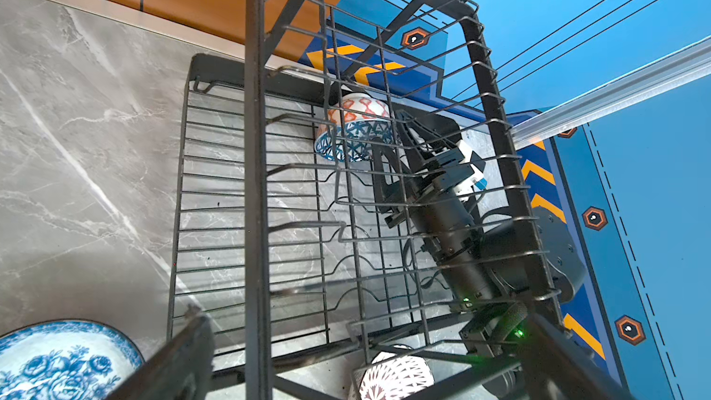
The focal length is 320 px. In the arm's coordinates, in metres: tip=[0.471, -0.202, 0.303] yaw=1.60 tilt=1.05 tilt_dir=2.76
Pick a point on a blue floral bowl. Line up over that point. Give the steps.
Blue floral bowl: pixel (20, 389)
Going straight down, the gripper lands at: (191, 326)
Error right in the image ~ -0.104 m
Error up in the image ~ -0.037 m
Image right, in the arm's axes = (cos(yaw), sin(yaw)) = (cos(1.60), sin(1.60)) = (-0.029, 1.000)
Image up, in the arm's axes = (-sin(yaw), cos(yaw)) = (-1.000, -0.029)
Move = error right * image right + error up * image up = -0.104 * (-0.029, 1.000) + (-0.037) * (-1.000, -0.029) = (0.040, -0.103) m
Target = tip + move = (0.471, -0.202) + (0.040, -0.103) = (0.511, -0.305) m
Distance to move = sqrt(0.040**2 + (-0.103)**2) = 0.110 m
Lined up already (within 0.02 m)? 0.110 >= 0.02, so no
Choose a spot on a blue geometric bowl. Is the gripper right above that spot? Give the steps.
Blue geometric bowl: pixel (363, 130)
Going straight down, the gripper lands at: (191, 326)
Error right in the image ~ 0.124 m
Error up in the image ~ 0.192 m
Image right, in the arm's axes = (cos(yaw), sin(yaw)) = (cos(1.60), sin(1.60)) = (-0.029, 1.000)
Image up, in the arm's axes = (-sin(yaw), cos(yaw)) = (-1.000, -0.029)
Move = error right * image right + error up * image up = 0.124 * (-0.029, 1.000) + 0.192 * (-1.000, -0.029) = (-0.196, 0.118) m
Target = tip + move = (0.471, -0.202) + (-0.196, 0.118) = (0.275, -0.084) m
Distance to move = sqrt((-0.196)**2 + 0.118**2) = 0.229 m
Lined up (within 0.02 m)? 0.229 >= 0.02, so no
